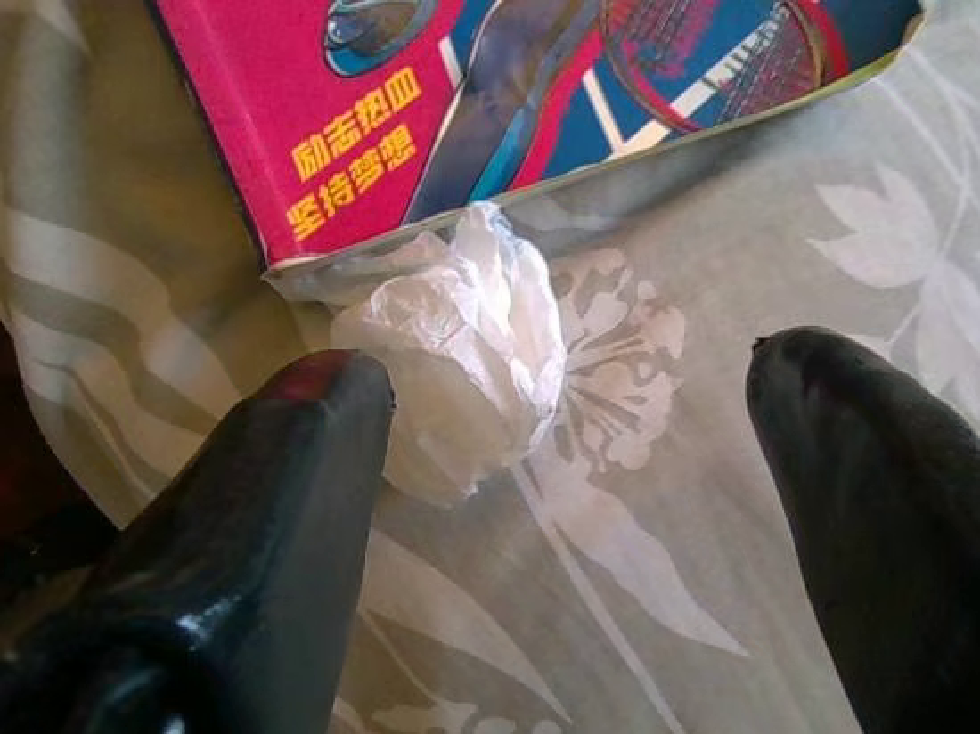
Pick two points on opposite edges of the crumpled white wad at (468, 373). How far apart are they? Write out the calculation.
Actual span: about 4.1 cm
Edge pixels: (397, 276), (527, 453)
Span in the image = sqrt((527 - 397)^2 + (453 - 276)^2) = 220 px
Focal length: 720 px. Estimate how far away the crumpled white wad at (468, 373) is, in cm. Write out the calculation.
Distance from the camera = focal length * actual span / span in the image = 720 * 4.1 / 220 = 13.4 cm
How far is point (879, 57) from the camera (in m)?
0.156
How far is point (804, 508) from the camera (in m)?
0.090
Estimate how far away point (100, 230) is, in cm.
14.0
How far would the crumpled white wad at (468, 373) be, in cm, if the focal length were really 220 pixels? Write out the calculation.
Distance from the camera = focal length * actual span / span in the image = 220 * 4.1 / 220 = 4.1 cm
